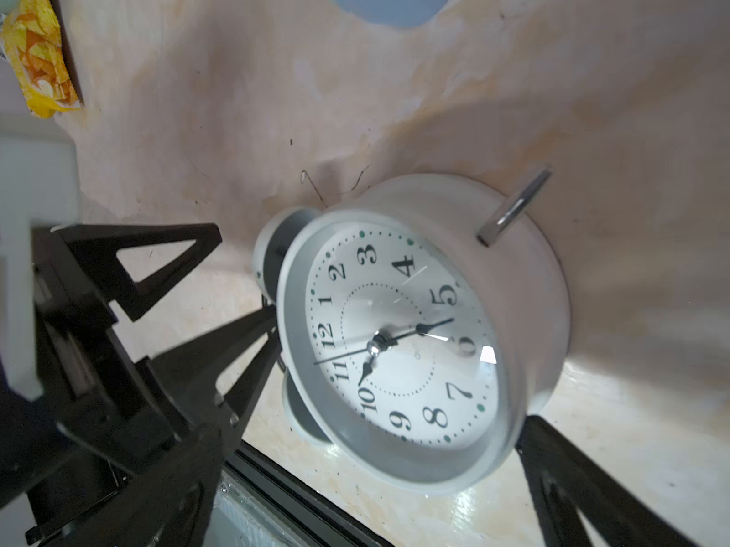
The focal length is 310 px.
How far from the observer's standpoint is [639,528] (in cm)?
5.7

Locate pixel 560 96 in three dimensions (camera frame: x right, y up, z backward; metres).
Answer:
(0.071, 0.059, -0.107)

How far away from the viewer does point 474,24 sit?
117 millimetres

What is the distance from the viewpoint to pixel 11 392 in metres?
0.130

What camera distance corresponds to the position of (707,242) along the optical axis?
0.093 meters

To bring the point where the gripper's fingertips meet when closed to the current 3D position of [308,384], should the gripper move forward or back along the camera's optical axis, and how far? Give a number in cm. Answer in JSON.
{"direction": "forward", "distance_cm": 4.1}

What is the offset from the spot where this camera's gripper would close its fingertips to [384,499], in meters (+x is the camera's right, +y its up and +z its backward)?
(0.011, -0.097, -0.118)

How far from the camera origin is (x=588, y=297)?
11.6cm

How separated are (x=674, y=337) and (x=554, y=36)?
0.347 feet

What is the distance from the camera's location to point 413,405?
0.376 ft

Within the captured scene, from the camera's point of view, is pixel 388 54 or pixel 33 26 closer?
pixel 388 54

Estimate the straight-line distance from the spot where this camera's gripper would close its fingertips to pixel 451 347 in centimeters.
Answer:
3.6

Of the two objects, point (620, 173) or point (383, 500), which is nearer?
point (620, 173)

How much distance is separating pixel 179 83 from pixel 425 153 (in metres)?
0.236

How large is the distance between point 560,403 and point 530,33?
0.450 feet

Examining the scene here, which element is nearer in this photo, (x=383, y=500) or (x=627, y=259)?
(x=627, y=259)

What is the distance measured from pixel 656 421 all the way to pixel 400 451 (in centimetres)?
9.5

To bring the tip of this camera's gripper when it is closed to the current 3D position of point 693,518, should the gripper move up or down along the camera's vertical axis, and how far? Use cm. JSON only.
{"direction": "down", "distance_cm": 3.6}

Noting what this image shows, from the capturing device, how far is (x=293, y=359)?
0.449ft

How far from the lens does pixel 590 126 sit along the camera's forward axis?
0.104 m

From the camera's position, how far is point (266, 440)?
0.300 metres

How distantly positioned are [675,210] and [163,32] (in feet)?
1.162

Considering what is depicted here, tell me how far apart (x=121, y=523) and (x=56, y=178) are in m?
0.102

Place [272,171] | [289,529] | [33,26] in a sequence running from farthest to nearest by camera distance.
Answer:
[33,26] > [289,529] > [272,171]

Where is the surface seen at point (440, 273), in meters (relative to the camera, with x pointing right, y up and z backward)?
(0.023, 0.000, -0.092)

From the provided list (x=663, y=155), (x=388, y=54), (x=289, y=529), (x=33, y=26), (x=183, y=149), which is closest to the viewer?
(x=663, y=155)

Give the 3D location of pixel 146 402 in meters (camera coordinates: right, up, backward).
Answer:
(-0.094, -0.052, -0.136)
